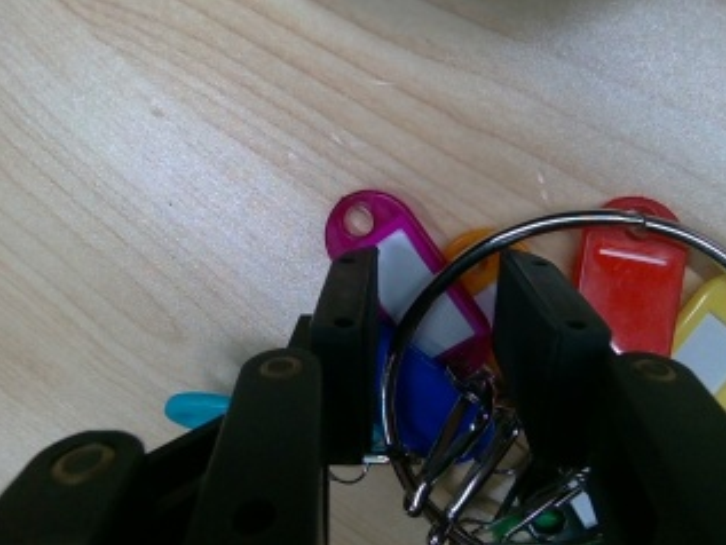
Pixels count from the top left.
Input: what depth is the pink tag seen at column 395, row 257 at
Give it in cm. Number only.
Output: 10.9
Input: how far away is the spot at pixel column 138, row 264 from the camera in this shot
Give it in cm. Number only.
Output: 12.3
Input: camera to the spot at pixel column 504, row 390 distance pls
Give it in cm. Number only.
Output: 11.1
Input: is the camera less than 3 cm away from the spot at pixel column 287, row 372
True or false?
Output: false
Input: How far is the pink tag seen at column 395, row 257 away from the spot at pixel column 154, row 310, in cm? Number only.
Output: 6.1
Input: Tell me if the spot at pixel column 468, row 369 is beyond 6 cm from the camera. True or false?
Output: true
